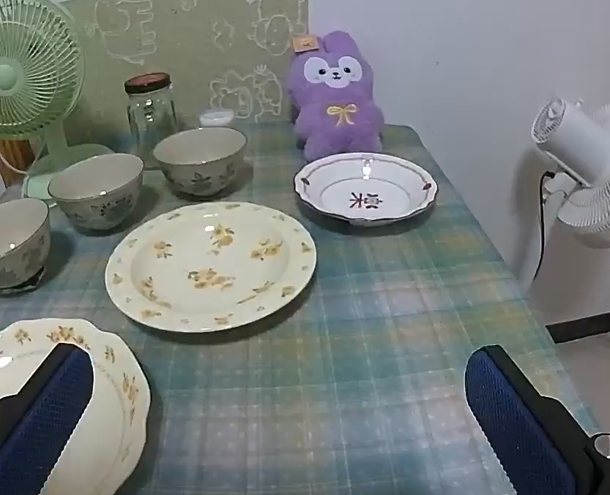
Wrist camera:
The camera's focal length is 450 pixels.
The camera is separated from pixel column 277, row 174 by twenty-five inches.
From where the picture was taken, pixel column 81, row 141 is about thirty inches away.
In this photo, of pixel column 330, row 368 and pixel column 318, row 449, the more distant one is pixel column 330, row 368.
